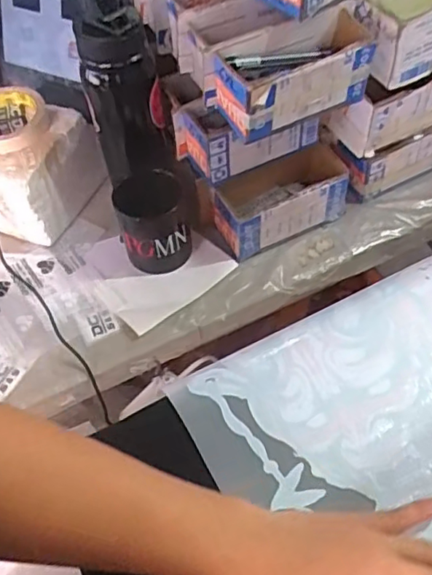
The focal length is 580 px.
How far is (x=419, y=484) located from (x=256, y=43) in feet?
1.46

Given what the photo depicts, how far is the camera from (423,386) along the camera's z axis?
464mm

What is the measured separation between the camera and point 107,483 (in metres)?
0.33

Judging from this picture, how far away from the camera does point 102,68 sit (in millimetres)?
588

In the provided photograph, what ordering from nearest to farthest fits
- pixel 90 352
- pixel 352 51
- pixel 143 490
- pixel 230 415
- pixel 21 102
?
pixel 143 490, pixel 230 415, pixel 352 51, pixel 90 352, pixel 21 102

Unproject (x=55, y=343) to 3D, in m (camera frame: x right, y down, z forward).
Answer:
(-0.179, 0.064, 0.658)

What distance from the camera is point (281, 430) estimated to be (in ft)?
1.47

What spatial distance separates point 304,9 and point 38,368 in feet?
1.51

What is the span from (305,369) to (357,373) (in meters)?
0.04

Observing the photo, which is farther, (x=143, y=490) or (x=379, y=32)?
(x=379, y=32)

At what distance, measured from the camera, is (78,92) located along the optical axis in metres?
0.73

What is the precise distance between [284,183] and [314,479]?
433 mm

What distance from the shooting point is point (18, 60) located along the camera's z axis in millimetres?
752

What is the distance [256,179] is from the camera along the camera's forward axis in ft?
2.39

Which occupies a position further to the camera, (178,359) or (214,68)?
(178,359)

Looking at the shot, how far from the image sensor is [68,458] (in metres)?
0.33

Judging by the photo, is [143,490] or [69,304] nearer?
[143,490]

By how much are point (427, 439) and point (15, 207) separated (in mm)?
528

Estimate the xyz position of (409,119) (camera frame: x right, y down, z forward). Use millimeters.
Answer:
(232, -201, 695)

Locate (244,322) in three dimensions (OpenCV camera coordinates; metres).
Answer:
(0.034, 0.042, 0.689)

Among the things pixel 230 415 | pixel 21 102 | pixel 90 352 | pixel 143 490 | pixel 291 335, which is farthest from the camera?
pixel 21 102

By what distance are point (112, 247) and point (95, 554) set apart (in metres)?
0.47

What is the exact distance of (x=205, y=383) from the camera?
477mm
